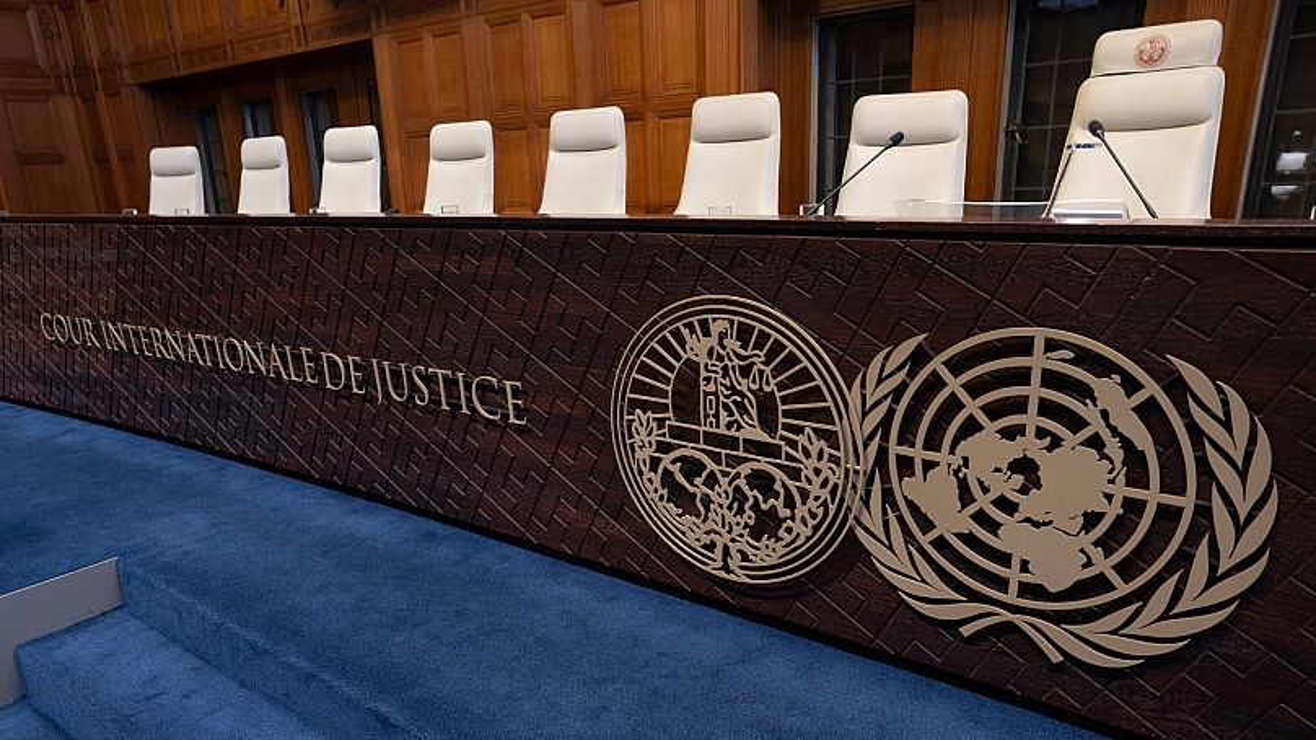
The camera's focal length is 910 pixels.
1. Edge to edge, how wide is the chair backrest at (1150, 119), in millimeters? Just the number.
480
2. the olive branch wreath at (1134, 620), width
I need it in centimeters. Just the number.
68.8
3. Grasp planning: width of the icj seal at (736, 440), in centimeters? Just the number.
61.6
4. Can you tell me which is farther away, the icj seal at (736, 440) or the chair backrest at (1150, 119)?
chair backrest
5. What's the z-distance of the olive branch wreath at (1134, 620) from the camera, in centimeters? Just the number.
155.8
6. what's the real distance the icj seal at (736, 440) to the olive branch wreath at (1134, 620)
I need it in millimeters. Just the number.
788
